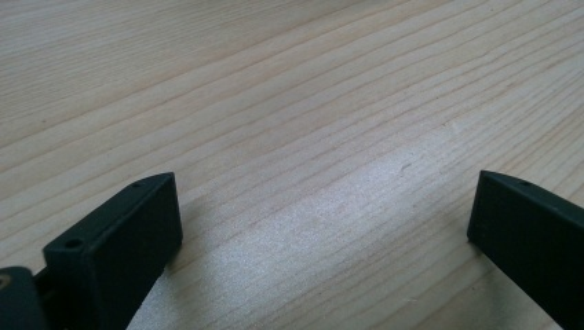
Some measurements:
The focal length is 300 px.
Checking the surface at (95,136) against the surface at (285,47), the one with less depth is the surface at (95,136).
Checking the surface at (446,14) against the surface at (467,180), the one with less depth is the surface at (467,180).
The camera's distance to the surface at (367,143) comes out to 10.1 centimetres.
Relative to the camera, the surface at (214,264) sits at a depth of 8.3 centimetres.
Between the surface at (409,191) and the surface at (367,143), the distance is 2.1 centimetres.
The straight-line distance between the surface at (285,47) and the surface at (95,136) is 7.8 centimetres.
